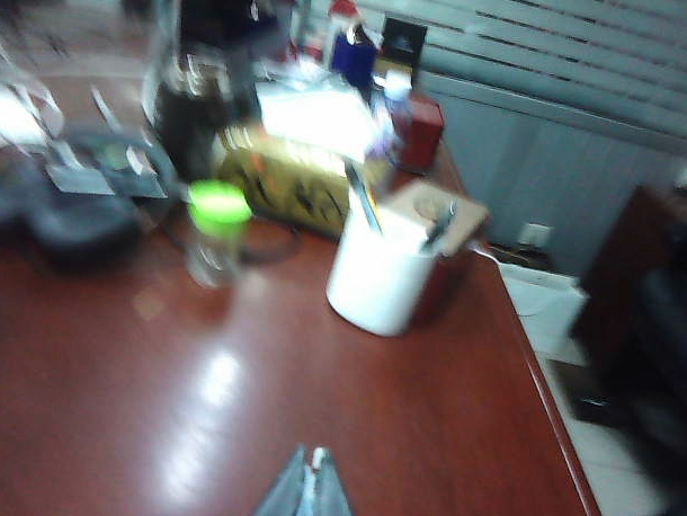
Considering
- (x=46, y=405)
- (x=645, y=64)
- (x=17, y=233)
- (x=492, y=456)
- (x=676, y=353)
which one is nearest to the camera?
(x=46, y=405)

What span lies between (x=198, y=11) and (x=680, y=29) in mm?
1549

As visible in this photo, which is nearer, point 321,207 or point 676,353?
point 321,207

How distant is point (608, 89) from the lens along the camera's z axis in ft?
5.478

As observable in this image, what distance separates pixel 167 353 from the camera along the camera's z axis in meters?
0.410

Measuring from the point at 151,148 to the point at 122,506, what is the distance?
1.395 ft

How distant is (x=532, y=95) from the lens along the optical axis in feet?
5.563

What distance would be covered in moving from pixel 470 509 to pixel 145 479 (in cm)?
21.3

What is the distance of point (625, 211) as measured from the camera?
69.80 inches

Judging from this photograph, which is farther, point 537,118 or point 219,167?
point 537,118

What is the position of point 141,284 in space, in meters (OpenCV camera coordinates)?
(-0.185, 0.024, 0.475)

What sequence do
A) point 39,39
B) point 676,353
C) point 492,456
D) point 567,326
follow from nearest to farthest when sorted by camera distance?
point 492,456, point 39,39, point 676,353, point 567,326

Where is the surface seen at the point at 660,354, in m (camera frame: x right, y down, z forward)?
(0.746, 0.227, 1.186)

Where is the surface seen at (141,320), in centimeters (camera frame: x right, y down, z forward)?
(-17.0, 5.3, 43.6)

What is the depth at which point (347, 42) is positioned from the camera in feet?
4.429

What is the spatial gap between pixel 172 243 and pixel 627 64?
5.437ft

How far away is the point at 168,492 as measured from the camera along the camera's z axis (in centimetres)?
31.2

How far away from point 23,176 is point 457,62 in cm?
145.9

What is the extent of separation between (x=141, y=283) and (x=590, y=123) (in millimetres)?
1678

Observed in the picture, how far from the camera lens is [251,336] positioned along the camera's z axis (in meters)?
0.450

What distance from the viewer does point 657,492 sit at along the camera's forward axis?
1353 mm

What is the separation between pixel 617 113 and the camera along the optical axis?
1.705 metres

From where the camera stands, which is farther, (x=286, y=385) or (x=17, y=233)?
(x=17, y=233)
